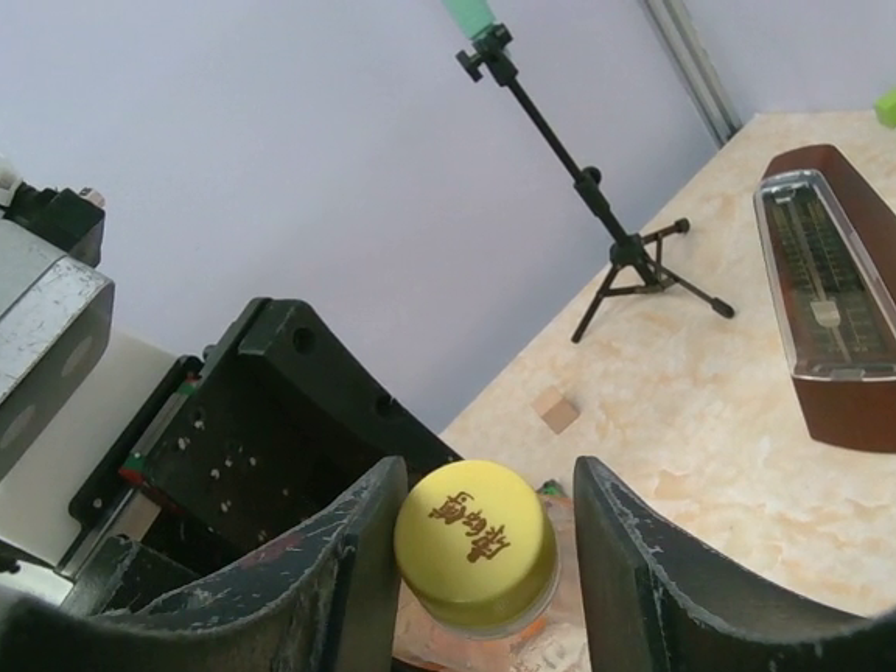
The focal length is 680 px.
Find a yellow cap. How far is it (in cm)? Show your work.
Location: (473, 532)
Edge pixels: (440, 469), (511, 626)
Size in the image = sqrt((511 - 440)**2 + (626 - 469)**2) = 172 px
Actual size ~ 3.2 cm
Depth = focal length * actual size / size in the image = 680 * 3.2 / 172 = 12.7 cm
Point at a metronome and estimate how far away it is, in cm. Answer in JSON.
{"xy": [878, 330], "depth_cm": 39.6}
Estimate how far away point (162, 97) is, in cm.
64.2
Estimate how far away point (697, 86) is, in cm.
86.1
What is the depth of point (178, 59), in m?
0.638
